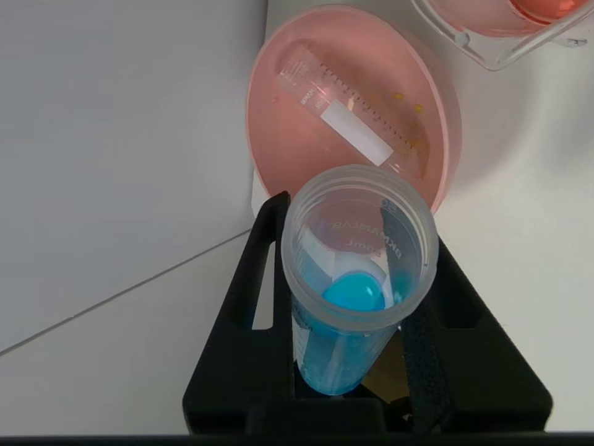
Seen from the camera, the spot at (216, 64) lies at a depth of 31.9 cm.
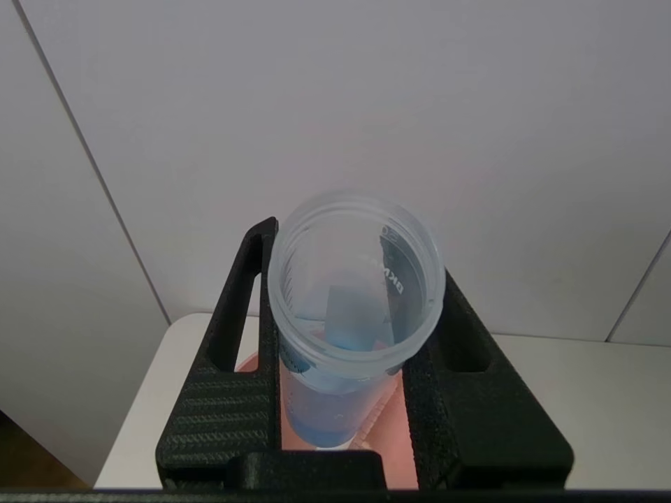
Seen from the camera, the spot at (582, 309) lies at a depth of 37.2 cm.
